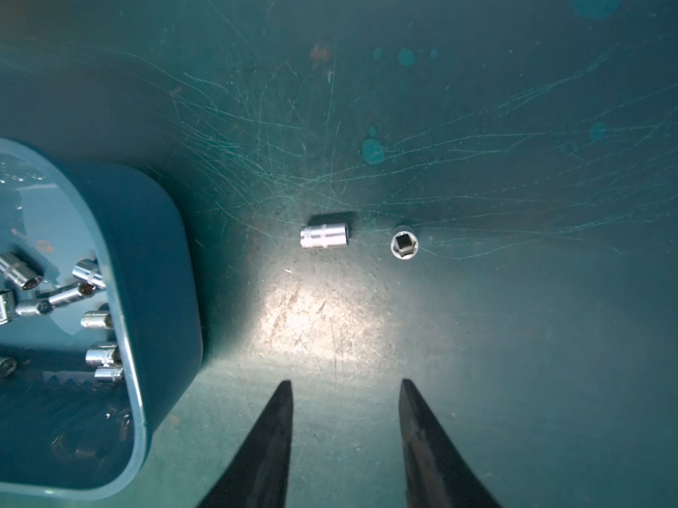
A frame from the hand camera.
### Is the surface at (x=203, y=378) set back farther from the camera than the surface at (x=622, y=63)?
yep

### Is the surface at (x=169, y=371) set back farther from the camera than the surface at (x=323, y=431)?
nope

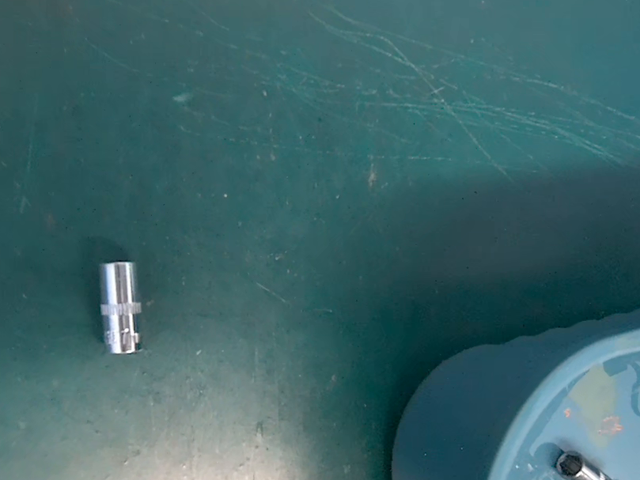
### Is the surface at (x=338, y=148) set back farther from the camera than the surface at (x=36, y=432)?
yep

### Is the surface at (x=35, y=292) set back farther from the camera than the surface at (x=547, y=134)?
nope

